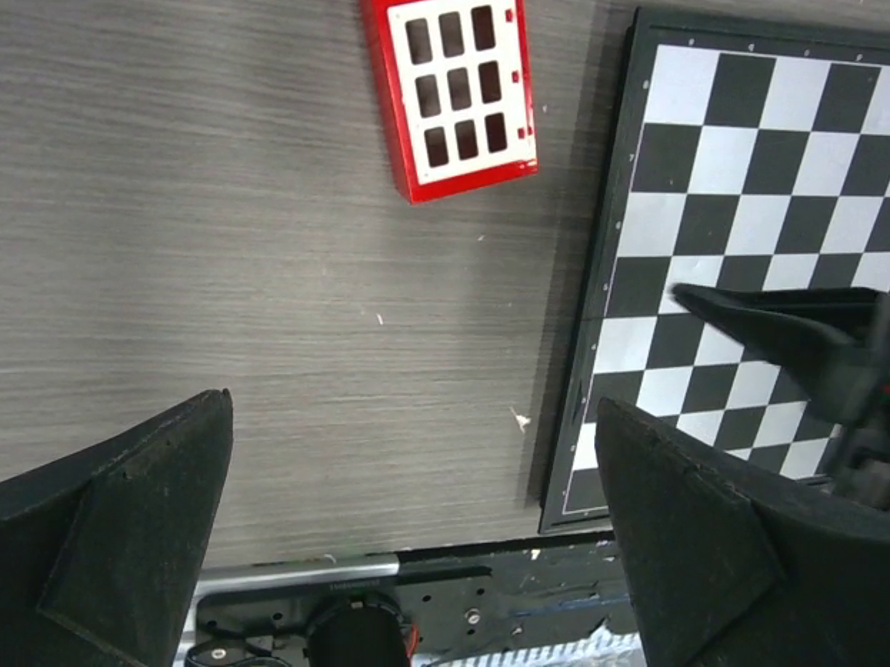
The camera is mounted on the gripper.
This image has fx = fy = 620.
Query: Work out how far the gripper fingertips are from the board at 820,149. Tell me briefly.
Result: About 322 millimeters.
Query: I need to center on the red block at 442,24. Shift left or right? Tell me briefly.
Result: Should be right.
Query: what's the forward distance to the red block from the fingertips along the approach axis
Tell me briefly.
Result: 176 millimeters more.
